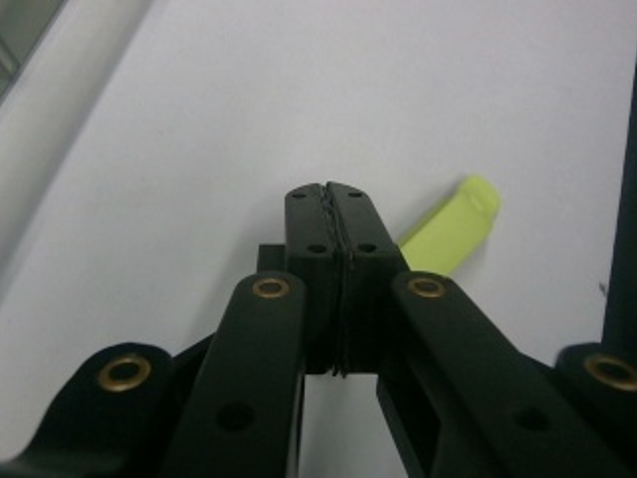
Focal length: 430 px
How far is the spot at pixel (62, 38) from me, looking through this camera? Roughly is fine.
117 millimeters
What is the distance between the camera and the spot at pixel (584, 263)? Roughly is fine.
130 millimeters
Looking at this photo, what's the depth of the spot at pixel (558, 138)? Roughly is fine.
140 millimeters
